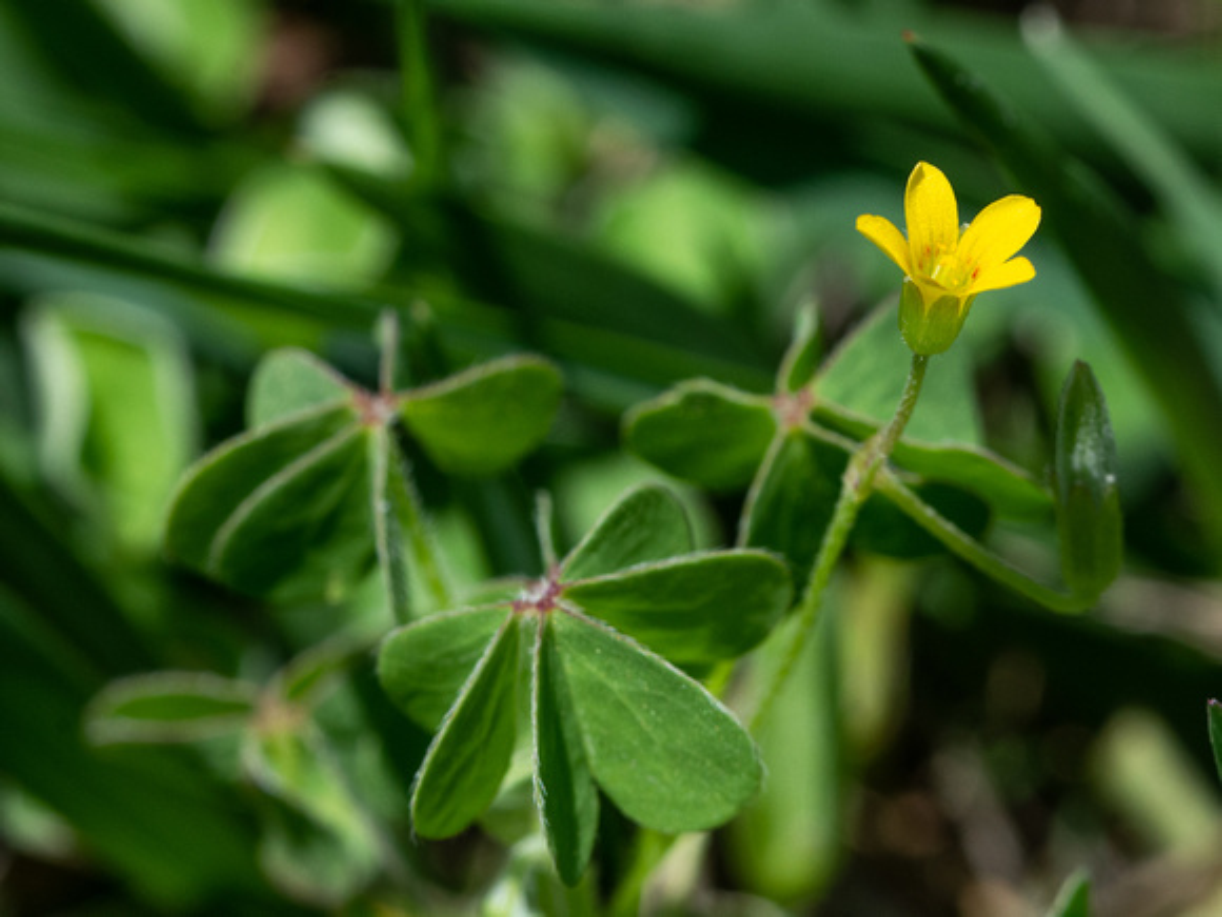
<question>What's the range from the camera to the wood sorrel plant, in cm?</question>
<answer>10.8 centimeters.</answer>
<question>How much is the width of the green stem at x=839, y=532, in cm?</question>
<answer>Maybe 0.1 centimeters.</answer>
<question>Judging from the image, how far is the wood sorrel plant at x=628, y=578 from the flower petal at x=930, y=213, in cm?</question>
<answer>approx 2.5 centimeters</answer>
<question>Estimate depth: the green stem at x=839, y=532. Give it in cm.</question>
<answer>About 10.9 centimeters from the camera.</answer>
